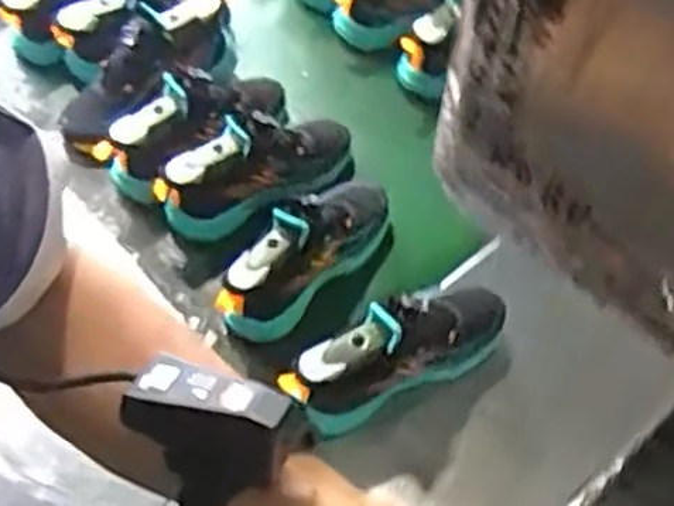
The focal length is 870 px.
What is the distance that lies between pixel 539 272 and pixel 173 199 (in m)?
0.404

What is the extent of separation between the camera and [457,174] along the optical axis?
0.449 metres

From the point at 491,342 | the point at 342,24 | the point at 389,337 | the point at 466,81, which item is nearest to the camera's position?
the point at 466,81

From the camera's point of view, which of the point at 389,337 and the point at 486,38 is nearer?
the point at 486,38

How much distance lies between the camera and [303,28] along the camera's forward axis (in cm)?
119.4

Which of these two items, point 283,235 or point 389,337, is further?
point 283,235

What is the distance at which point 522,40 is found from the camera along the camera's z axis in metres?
0.368

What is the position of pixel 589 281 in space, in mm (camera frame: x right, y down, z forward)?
(119, 14, 409)

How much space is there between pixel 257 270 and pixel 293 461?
0.502 meters

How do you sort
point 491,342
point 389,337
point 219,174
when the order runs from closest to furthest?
point 389,337 → point 491,342 → point 219,174

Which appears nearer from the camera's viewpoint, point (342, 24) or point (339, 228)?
point (339, 228)

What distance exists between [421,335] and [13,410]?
383 mm

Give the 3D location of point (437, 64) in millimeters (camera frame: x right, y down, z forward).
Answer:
(122, -229, 1058)

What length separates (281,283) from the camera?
0.888m

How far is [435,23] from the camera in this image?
107.1cm

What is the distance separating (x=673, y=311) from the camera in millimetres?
377

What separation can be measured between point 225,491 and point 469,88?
209 millimetres

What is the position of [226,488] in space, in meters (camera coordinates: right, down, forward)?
(-0.045, 0.097, 0.359)

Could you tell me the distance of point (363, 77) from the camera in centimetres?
113.8

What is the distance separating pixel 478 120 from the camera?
40.8 centimetres

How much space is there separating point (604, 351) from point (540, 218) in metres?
0.545

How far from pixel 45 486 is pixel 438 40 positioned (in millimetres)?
667

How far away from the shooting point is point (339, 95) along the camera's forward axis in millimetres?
1113
